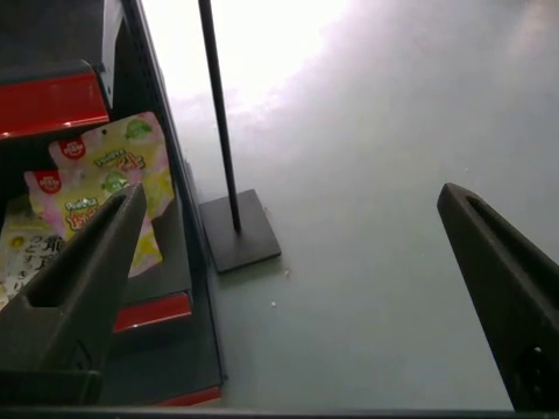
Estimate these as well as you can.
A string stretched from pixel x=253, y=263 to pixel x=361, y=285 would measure 1.2 ft.
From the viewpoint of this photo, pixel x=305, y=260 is 4.2 ft away.
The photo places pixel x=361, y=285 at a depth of 4.1 ft.
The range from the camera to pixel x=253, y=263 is 4.0 ft.
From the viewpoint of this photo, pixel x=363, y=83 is 5.8 ft away.
